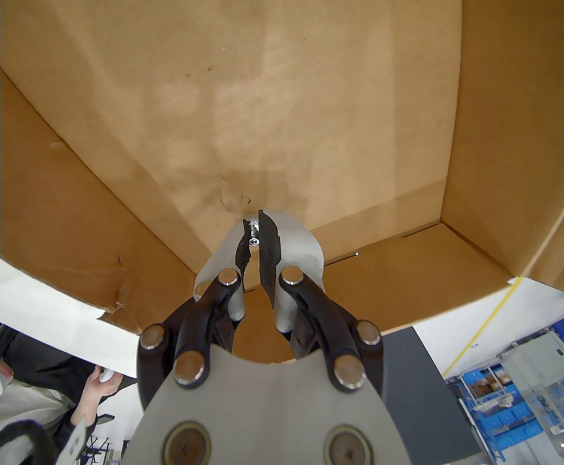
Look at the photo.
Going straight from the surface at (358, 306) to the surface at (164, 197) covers 14.7 cm.
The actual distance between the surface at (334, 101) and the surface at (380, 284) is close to 12.5 cm.
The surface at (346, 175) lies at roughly 13.1 cm from the camera.
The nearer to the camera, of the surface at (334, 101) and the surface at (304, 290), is the surface at (304, 290).
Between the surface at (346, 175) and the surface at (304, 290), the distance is 8.2 cm.
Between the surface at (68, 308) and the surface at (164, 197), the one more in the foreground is the surface at (164, 197).
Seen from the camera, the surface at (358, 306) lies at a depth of 14.7 cm.
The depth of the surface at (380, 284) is 15.0 cm.
